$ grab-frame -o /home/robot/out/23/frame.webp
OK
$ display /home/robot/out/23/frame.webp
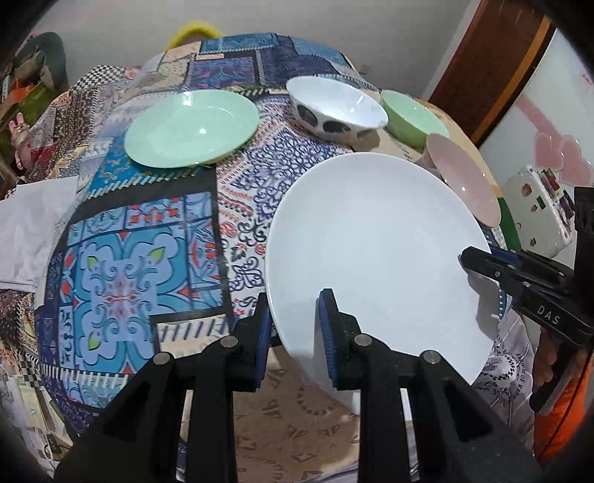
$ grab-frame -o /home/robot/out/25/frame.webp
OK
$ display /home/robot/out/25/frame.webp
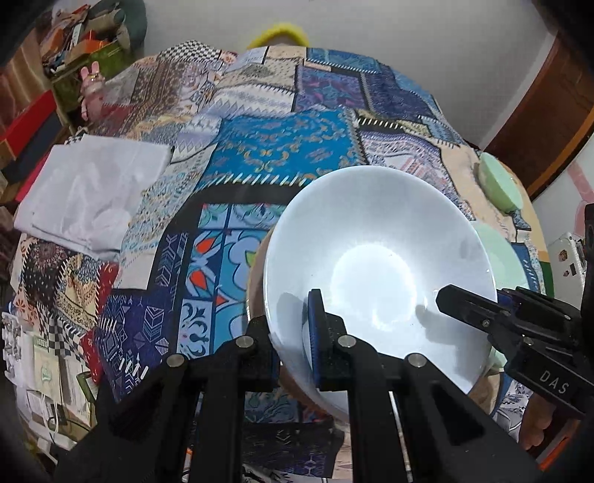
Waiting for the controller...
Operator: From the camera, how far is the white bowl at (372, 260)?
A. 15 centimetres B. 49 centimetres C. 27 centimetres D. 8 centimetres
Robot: A. 15 centimetres
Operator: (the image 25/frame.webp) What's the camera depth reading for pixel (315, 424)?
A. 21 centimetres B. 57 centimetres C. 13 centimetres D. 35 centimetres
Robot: C. 13 centimetres
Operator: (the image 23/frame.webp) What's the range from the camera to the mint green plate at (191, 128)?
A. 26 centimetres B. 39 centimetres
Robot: A. 26 centimetres
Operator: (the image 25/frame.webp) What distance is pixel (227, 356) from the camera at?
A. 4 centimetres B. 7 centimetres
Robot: B. 7 centimetres
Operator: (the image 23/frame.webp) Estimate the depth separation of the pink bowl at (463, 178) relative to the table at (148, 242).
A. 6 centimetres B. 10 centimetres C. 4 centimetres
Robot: B. 10 centimetres
